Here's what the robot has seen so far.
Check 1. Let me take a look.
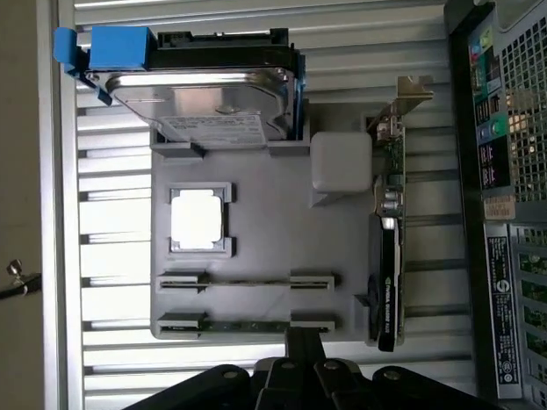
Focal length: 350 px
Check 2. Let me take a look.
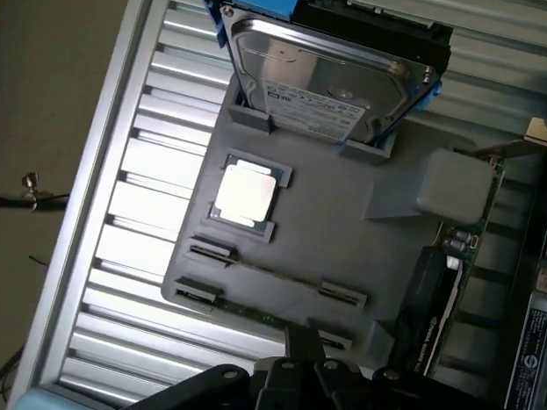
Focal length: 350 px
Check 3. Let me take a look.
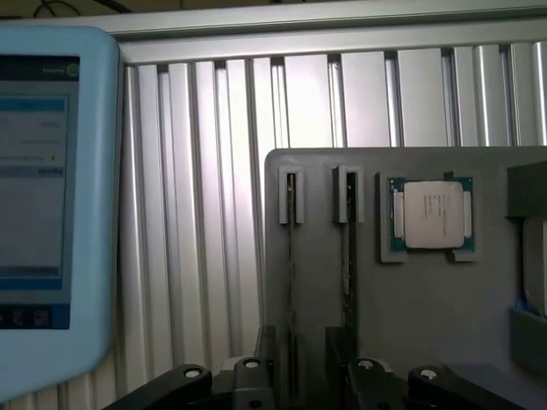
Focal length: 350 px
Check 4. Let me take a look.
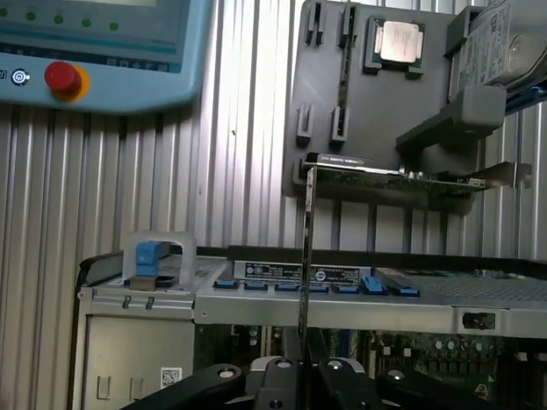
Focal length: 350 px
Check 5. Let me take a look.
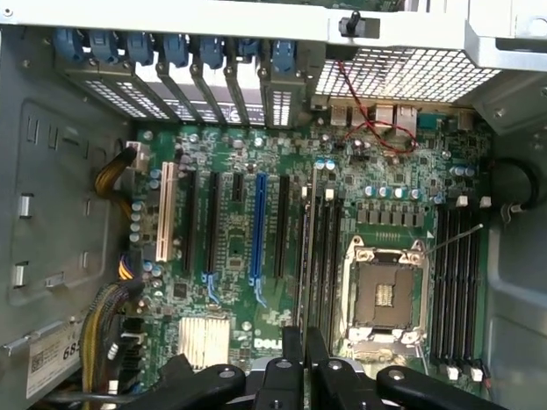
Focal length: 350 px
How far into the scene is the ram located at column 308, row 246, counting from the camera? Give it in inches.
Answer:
12.1 in
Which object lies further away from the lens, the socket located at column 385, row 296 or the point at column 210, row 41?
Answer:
The socket located at column 385, row 296
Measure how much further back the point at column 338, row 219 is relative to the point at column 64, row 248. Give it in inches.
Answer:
3.0 in
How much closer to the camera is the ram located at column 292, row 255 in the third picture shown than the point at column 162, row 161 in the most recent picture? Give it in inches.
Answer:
3.7 in
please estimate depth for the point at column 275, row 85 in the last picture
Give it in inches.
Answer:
8.2 in
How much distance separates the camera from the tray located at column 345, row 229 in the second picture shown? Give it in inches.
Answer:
11.3 in
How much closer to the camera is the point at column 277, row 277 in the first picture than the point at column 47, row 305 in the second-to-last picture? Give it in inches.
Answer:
2.7 in
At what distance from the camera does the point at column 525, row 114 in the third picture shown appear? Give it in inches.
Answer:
9.4 in
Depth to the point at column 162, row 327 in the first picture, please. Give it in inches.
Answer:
11.0 in
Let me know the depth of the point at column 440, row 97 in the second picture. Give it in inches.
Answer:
11.8 in
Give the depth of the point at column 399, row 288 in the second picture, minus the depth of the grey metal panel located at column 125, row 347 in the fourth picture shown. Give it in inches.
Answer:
2.8 in
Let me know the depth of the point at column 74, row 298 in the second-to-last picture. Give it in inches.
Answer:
14.6 in
